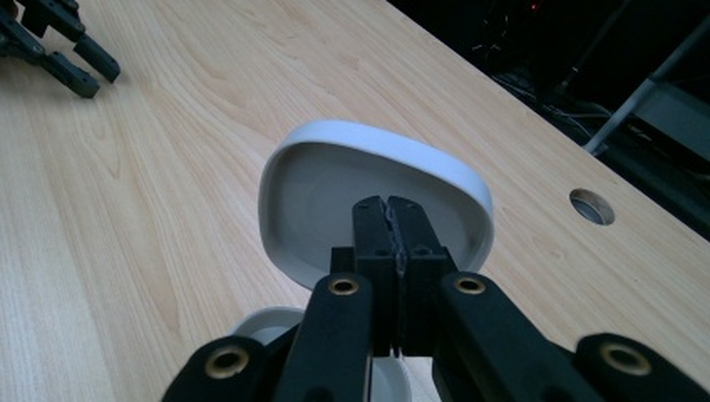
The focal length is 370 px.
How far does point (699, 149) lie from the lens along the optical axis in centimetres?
126.8

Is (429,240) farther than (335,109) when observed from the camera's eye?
No

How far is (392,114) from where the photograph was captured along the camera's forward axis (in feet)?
1.38

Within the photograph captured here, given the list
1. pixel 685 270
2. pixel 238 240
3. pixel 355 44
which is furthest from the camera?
pixel 355 44

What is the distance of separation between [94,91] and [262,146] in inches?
6.38

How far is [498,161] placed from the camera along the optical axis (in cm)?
40.3

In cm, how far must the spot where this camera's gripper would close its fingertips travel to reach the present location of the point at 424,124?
32.9

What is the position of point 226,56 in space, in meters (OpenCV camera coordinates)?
(-0.151, -0.171, 0.429)

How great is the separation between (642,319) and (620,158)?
1582 mm

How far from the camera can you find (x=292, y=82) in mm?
421

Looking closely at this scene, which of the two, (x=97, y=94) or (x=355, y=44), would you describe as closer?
(x=97, y=94)

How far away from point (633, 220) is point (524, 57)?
1.83 metres

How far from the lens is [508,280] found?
304 mm

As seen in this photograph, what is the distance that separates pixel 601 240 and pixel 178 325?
379 mm

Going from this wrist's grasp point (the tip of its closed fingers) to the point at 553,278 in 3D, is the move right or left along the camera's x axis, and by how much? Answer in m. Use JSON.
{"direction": "right", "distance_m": 0.164}

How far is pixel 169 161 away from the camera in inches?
12.32

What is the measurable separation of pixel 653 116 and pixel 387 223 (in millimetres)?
1705

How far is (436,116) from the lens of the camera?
43.6 cm

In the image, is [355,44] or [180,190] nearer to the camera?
[180,190]

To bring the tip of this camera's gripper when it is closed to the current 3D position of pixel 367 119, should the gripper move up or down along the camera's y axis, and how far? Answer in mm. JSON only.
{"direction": "up", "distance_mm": 96}

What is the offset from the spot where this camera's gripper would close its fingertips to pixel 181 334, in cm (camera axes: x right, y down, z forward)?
(-11.8, 7.8, 11.6)

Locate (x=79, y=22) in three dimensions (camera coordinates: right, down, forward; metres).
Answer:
(-0.262, -0.170, 0.344)

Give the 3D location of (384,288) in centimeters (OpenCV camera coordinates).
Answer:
(0.6, 1.9, 7.9)

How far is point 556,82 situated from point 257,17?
179.5 centimetres

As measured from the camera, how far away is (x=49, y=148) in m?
0.30

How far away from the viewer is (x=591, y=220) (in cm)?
37.4

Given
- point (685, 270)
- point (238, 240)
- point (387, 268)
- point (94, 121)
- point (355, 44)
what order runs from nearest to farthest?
1. point (387, 268)
2. point (238, 240)
3. point (94, 121)
4. point (685, 270)
5. point (355, 44)
